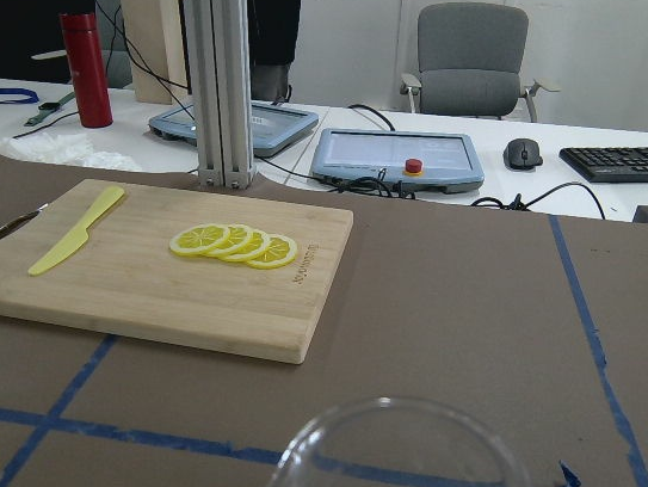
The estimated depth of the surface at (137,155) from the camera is 1.050m.
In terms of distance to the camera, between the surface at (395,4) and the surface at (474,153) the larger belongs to the surface at (395,4).
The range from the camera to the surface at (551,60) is 2.347m.
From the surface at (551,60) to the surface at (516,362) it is 2.259m.
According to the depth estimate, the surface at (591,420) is 0.389m from the camera.
